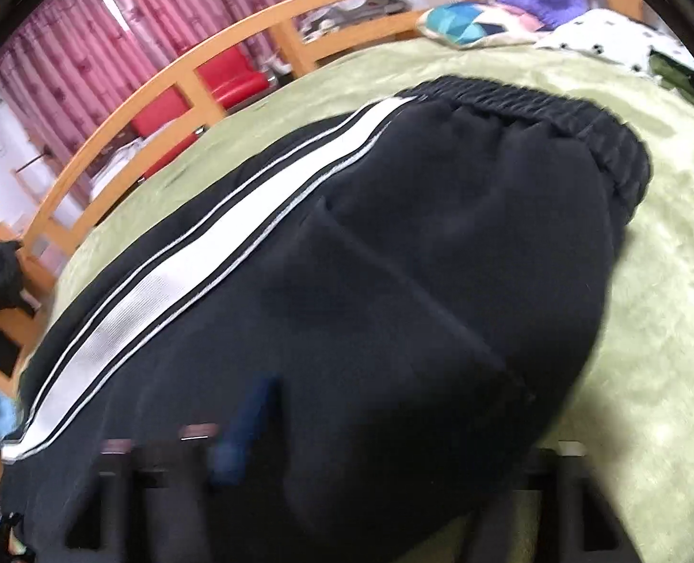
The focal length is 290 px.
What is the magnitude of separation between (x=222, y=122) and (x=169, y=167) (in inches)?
6.95

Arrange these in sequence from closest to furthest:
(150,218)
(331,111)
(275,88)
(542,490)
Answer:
1. (542,490)
2. (331,111)
3. (150,218)
4. (275,88)

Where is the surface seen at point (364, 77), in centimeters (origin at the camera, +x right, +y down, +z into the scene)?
(3.4, -38.3, 45.6)

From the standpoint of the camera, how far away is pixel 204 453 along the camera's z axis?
0.06 m

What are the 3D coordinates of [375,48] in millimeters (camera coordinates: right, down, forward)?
(78, -638, 614)

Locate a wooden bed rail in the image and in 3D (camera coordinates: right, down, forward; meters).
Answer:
[156,89], at (-0.482, -0.504, 0.515)

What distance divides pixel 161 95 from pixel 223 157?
1.323 feet

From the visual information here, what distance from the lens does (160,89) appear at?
1.712 feet

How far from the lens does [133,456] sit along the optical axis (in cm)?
5.7

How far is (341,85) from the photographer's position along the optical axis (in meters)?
0.46

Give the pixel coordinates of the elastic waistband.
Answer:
(552,113)

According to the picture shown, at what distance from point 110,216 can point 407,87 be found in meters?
0.83

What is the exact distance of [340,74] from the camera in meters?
0.53

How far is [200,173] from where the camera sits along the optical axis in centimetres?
44.1

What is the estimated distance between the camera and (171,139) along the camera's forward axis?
0.63 m

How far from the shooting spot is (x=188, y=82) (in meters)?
0.54

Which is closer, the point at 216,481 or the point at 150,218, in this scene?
the point at 216,481

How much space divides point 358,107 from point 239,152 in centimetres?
19.8

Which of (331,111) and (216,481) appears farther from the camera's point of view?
(331,111)
